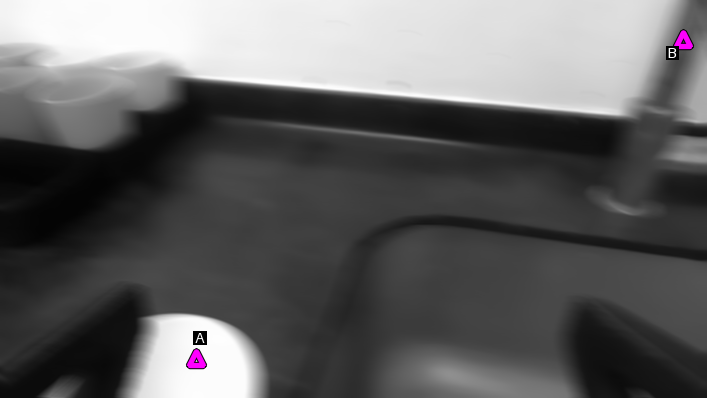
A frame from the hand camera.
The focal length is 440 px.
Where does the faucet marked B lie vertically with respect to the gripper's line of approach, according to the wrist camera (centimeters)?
0.2 centimeters up.
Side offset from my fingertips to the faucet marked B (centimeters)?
23.3 centimeters to the right.
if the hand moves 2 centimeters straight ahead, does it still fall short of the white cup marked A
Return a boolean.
True
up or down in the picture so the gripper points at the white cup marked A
Down.
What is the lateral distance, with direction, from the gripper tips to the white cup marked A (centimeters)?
6.8 centimeters to the left.
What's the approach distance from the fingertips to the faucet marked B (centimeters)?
About 25.5 centimeters.
